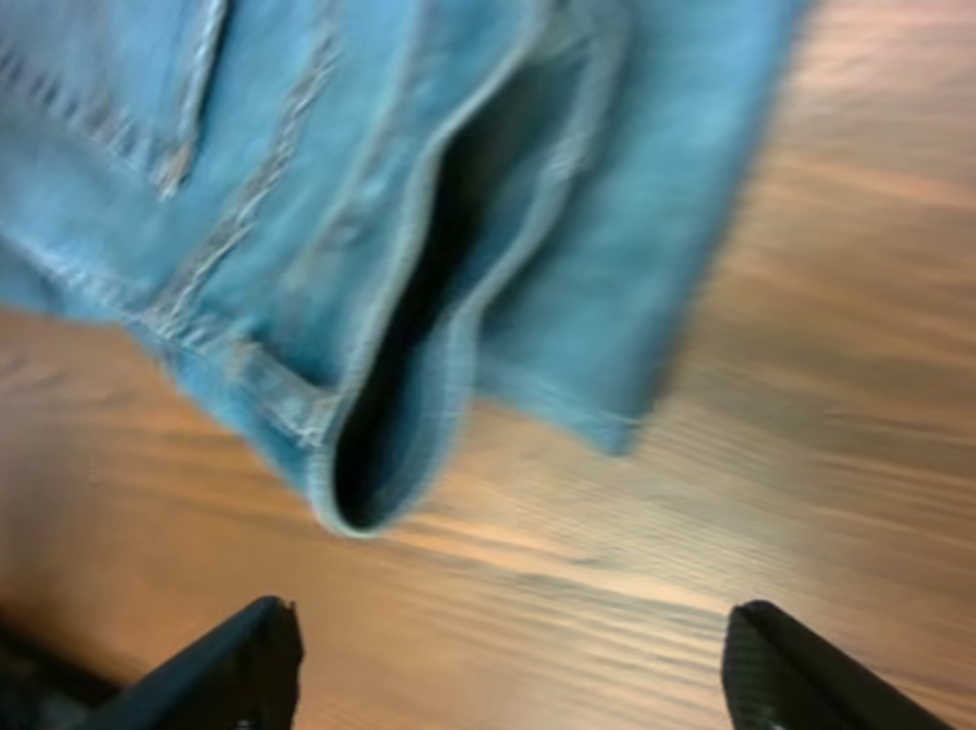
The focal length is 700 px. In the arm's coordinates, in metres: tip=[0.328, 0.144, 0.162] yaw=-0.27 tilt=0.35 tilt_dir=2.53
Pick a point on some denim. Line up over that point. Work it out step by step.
Denim: at (381, 199)
Going straight down, the gripper lands at: (668, 342)
Offset right in the image ≈ -0.070 m
Offset up in the image ≈ 0.052 m
Image right, in the arm's axes = (cos(yaw), sin(yaw)) = (cos(-0.27), sin(-0.27)) = (0.964, -0.267)
Image up, in the arm's axes = (-sin(yaw), cos(yaw)) = (0.267, 0.964)
Move = offset right · image right + offset up · image up = -0.070 · (0.964, -0.267) + 0.052 · (0.267, 0.964) = (-0.054, 0.069) m
Goal = tip + move = (0.328, 0.144) + (-0.054, 0.069) = (0.274, 0.213) m
Length of the move = √((-0.054)² + 0.069²) = 0.088 m
Lined up before the move (within 0.02 m)? 0.088 ≥ 0.02, so no
